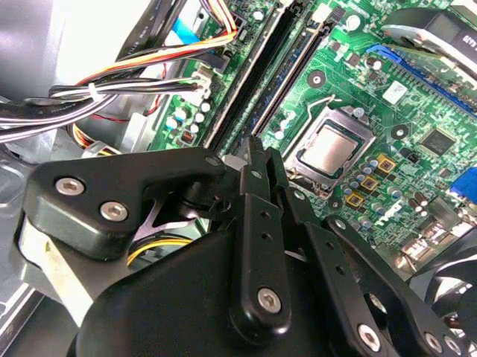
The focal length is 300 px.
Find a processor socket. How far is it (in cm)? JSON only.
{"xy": [323, 152], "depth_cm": 21.9}
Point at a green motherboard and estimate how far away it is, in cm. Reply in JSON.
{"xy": [356, 104], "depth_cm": 20.6}
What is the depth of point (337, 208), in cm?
24.9
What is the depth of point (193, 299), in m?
0.07
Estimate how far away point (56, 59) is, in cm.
21.5
